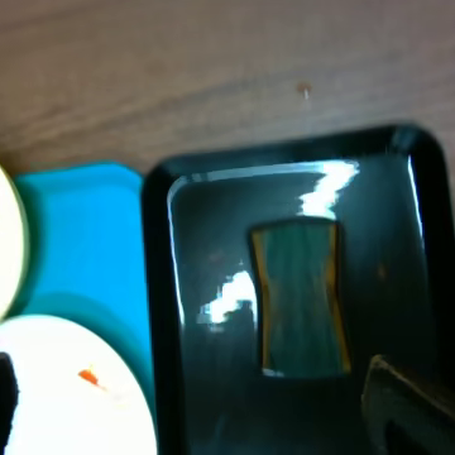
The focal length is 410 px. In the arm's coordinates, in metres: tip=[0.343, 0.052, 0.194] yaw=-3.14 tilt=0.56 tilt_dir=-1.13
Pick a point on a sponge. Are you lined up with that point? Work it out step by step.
Sponge: at (301, 300)
Spot straight below the gripper: (263, 296)
Offset right in the picture ≈ 0.026 m
Offset up in the picture ≈ -0.002 m
Picture right, in the arm's axes = (cos(yaw), sin(yaw)) = (cos(-3.14), sin(-3.14)) = (-1.000, -0.002)
Picture up, in the arm's axes = (-sin(yaw), cos(yaw)) = (0.002, -1.000)
Move = offset right × picture right + offset up × picture up = 0.026 × (-1.000, -0.002) + (-0.002) × (0.002, -1.000) = (-0.026, 0.002) m
Goal = tip + move = (0.343, 0.052) + (-0.026, 0.002) = (0.317, 0.054) m
Distance to move = √((-0.026)² + 0.002²) = 0.026 m
Lined up (within 0.02 m)? 0.026 ≥ 0.02, so no
